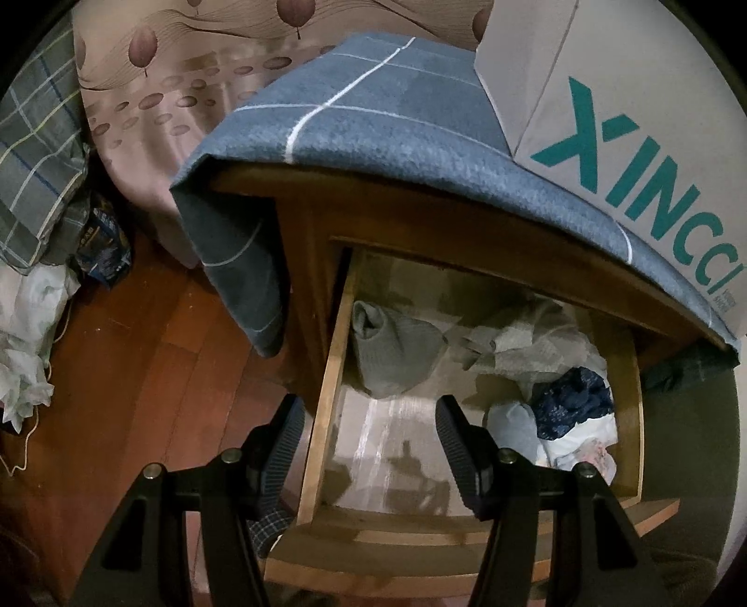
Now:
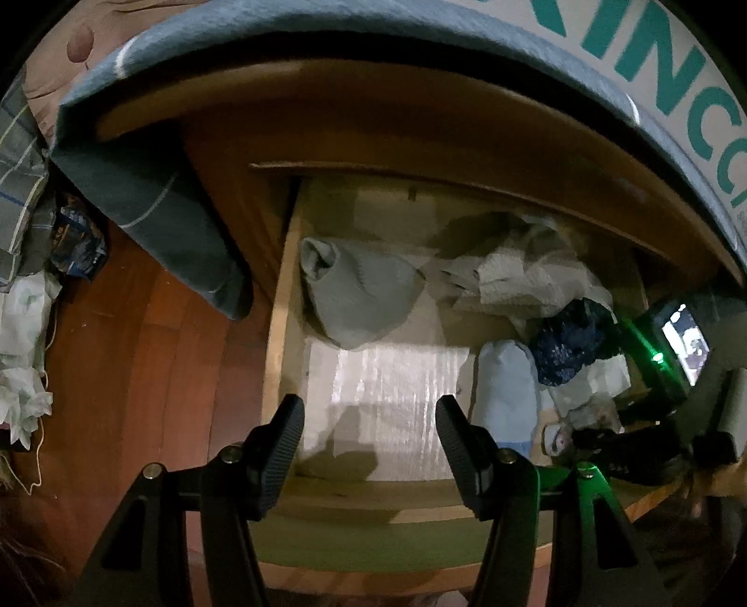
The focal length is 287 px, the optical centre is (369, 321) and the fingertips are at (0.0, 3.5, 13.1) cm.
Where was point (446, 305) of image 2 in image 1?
[463, 367]
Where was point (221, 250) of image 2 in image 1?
[276, 296]
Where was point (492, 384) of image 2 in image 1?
[499, 436]
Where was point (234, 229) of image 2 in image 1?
[294, 280]
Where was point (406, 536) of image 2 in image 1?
[419, 554]
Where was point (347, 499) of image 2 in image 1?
[368, 524]
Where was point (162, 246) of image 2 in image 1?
[230, 284]
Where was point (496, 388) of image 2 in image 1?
[502, 439]
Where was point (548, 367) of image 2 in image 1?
[546, 423]
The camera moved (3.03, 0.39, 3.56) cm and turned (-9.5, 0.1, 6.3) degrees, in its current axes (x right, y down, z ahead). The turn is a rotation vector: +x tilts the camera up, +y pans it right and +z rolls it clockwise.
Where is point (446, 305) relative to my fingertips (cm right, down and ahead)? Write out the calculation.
In image 1: (463, 367)
Lens distortion: too large to triangulate
Depth ≈ 25.6 cm
Right of the camera ≈ 7.1 cm
Down from the camera ≈ -1.4 cm
Offset = (right, down, depth) - fingertips = (7.1, -1.4, 25.6) - (0.0, 3.5, 13.1) = (7.1, -4.9, 12.5) cm
Between the fingers? no
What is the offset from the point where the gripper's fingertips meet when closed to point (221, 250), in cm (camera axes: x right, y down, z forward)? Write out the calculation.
In image 1: (276, 296)
Lens distortion: too large to triangulate
Depth ≈ 20.2 cm
Right of the camera ≈ -11.7 cm
Down from the camera ≈ -5.6 cm
Offset = (right, down, depth) - fingertips = (-11.7, -5.6, 20.2) - (0.0, 3.5, 13.1) = (-11.7, -9.1, 7.1) cm
Between the fingers? no
